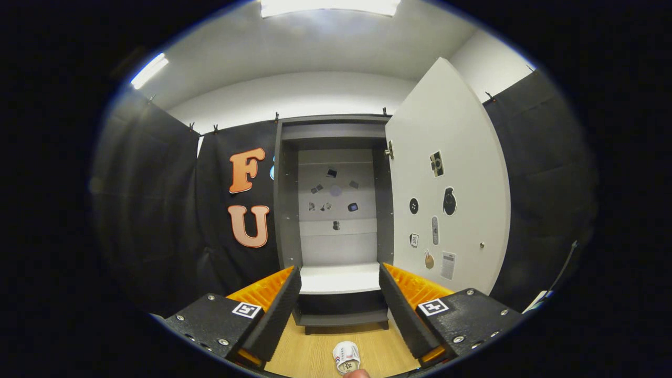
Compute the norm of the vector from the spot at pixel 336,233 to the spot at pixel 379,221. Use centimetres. About 20 centimetres.
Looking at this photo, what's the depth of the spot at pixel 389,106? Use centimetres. Approximately 123 centimetres.
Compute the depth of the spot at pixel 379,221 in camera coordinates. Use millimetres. Somewhere near 707 millimetres.
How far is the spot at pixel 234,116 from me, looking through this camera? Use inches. 43 inches, roughly.
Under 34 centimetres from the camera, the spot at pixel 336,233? no
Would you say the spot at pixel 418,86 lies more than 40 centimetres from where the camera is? no
